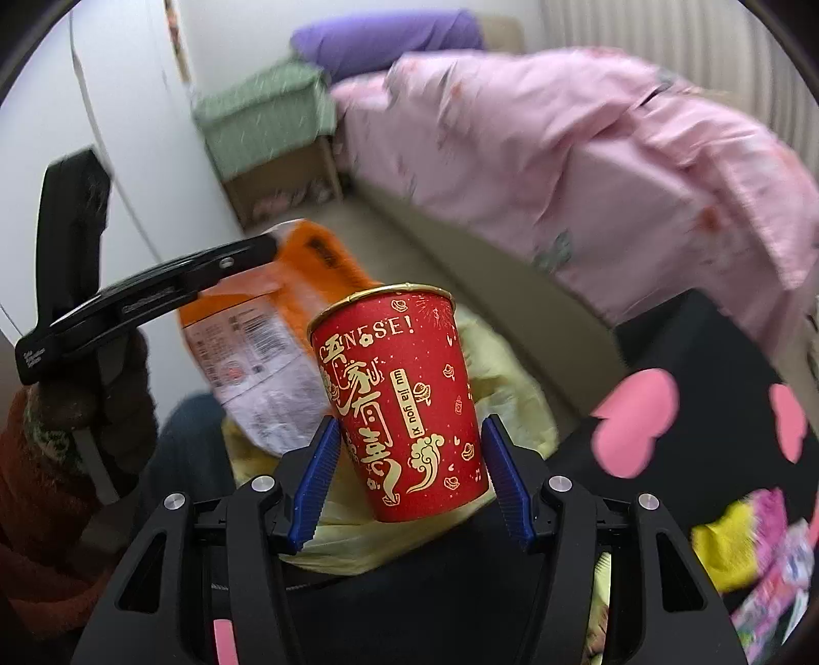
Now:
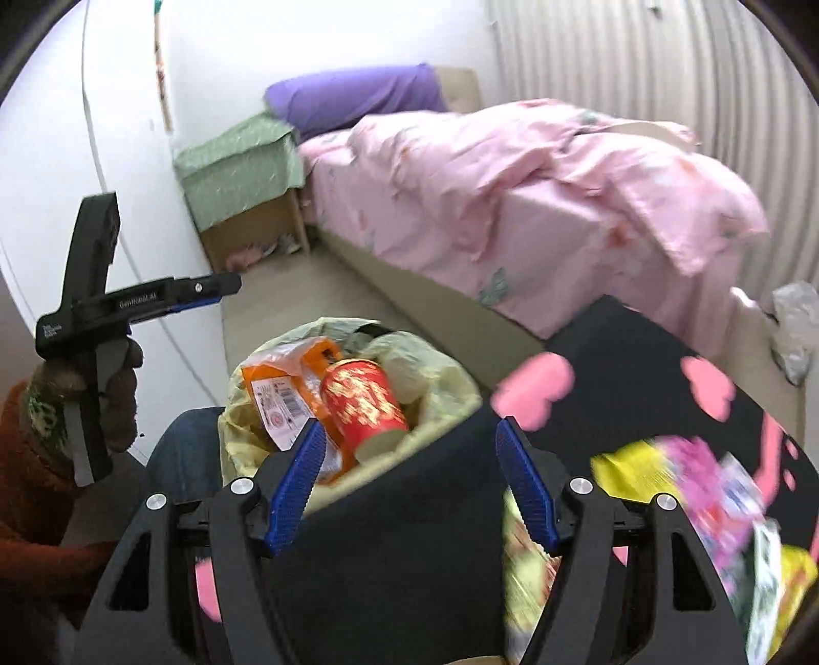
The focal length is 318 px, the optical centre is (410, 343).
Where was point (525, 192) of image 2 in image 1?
[600, 148]
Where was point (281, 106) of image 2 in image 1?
[309, 50]
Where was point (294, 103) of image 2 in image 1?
[323, 46]
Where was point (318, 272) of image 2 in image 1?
[352, 220]
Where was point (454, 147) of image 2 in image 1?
[516, 90]
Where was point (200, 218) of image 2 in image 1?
[223, 167]
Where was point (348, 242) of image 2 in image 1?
[385, 190]
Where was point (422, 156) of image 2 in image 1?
[478, 97]
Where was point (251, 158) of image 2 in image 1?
[277, 104]
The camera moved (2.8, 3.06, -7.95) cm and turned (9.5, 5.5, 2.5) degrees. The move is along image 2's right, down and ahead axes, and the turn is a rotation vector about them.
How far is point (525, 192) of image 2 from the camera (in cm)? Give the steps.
Same point in image 1: (600, 148)
Lens distortion: too large to triangulate
Depth by eye ≈ 46.2 cm
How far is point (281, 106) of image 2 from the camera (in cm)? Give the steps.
Same point in image 1: (309, 50)
Lens distortion: too large to triangulate
Depth by eye ≈ 132.6 cm
